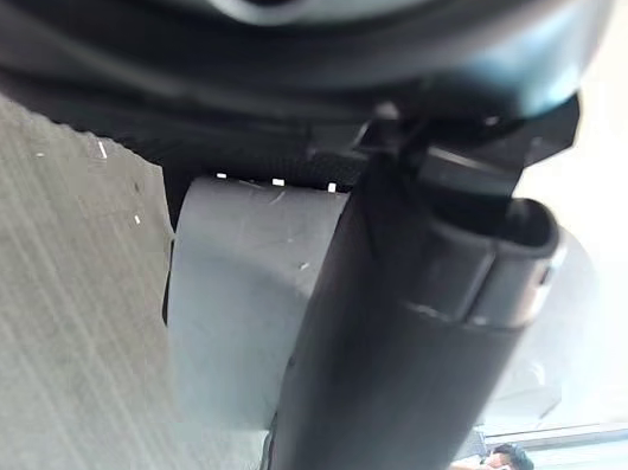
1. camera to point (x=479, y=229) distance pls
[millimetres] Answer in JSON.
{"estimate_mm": 51}
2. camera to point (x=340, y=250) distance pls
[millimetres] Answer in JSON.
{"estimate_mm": 64}
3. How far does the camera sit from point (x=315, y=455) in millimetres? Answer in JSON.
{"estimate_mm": 66}
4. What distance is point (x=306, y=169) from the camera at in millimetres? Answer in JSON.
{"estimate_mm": 92}
